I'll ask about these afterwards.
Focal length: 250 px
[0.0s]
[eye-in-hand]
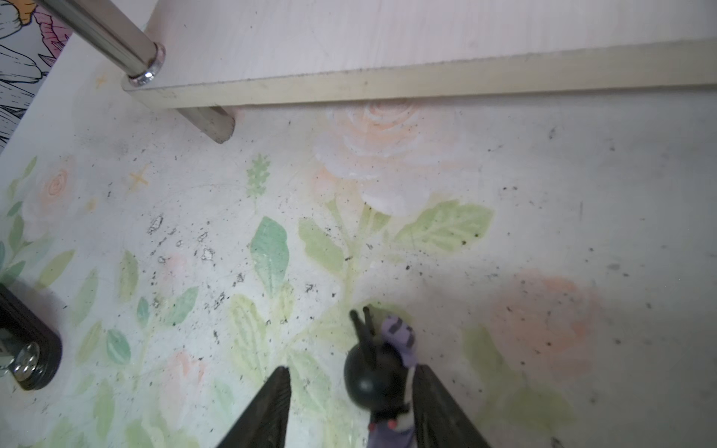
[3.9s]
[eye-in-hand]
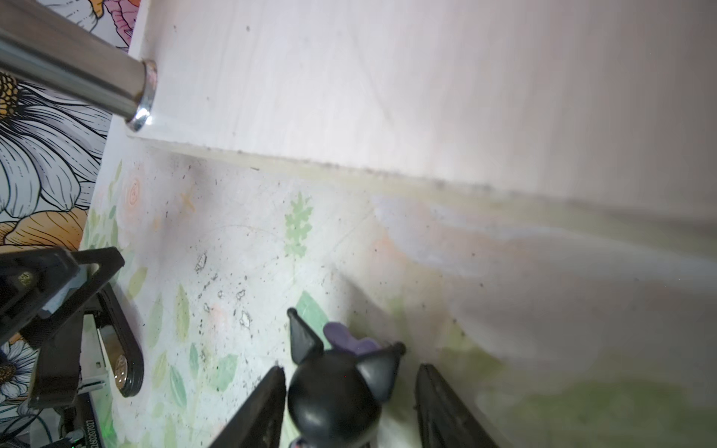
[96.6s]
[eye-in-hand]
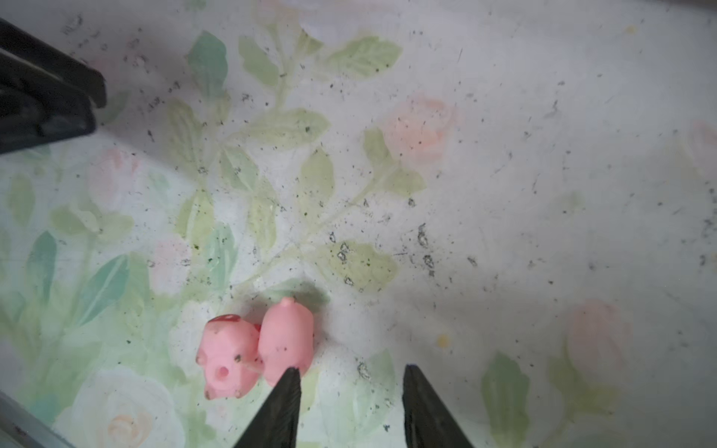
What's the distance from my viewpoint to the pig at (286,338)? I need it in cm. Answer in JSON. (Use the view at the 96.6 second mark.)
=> {"value_cm": 14}
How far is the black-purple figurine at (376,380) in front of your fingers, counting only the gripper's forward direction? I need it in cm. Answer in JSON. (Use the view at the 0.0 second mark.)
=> {"value_cm": 1}
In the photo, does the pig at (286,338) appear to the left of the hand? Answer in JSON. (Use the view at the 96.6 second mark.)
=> {"value": true}
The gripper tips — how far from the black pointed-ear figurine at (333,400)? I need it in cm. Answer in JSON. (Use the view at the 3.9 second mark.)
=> {"value_cm": 1}
